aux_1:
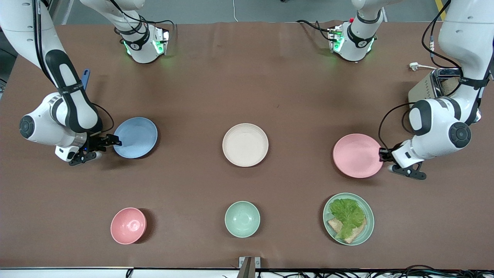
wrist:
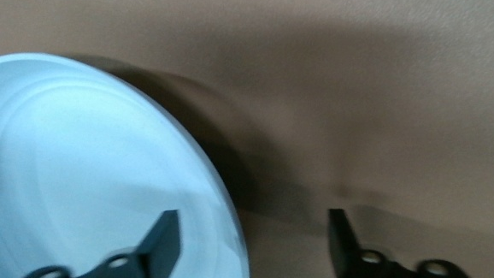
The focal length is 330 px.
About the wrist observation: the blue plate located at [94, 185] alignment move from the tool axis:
9.6 centimetres left and 0.6 centimetres up
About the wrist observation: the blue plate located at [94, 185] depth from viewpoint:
19.4 centimetres
